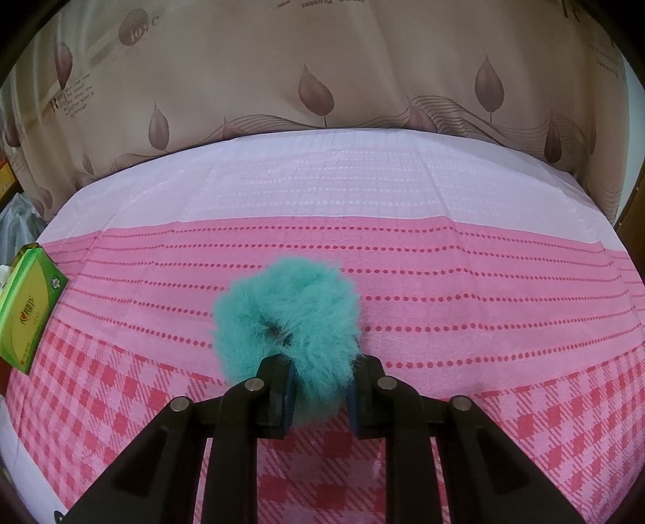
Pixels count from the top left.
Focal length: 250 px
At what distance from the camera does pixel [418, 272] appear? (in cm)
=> 15.1
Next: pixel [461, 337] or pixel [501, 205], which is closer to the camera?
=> pixel [461, 337]
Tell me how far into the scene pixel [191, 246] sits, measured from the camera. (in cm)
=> 18.6
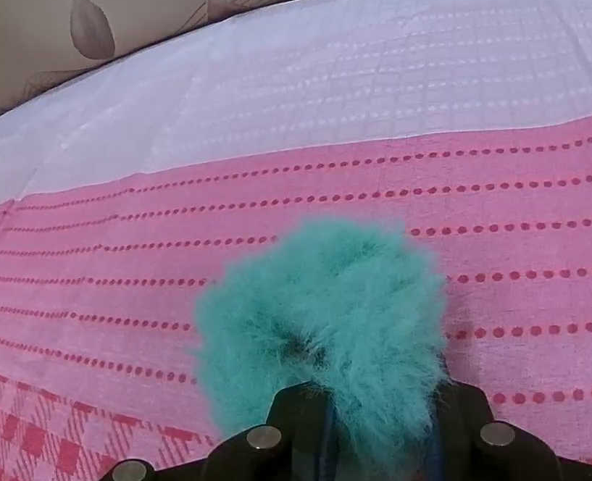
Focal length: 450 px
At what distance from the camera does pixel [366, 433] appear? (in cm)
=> 8.9
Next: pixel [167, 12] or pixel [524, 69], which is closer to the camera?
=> pixel [524, 69]
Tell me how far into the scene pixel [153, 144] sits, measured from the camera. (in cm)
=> 26.9
